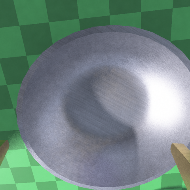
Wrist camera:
The depth of pixel (12, 145) minus the depth of pixel (92, 24) comes out to 3 centimeters.
Of the bowl at (109, 107) and pixel (73, 8), the camera is farther from the bowl at (109, 107).
Pixel (176, 95) is at a depth of 11 centimeters.
The scene depth at pixel (88, 70) is 12 centimeters.
The straight-line distance between pixel (169, 121) and pixel (92, 24) is 8 centimeters.
Measured point to point, pixel (88, 70) and the bowl at (109, 107) are 3 centimeters apart.
The distance from the camera to pixel (47, 147) is 12 centimeters.
In this image, the depth of pixel (169, 121) is roughly 12 centimeters.
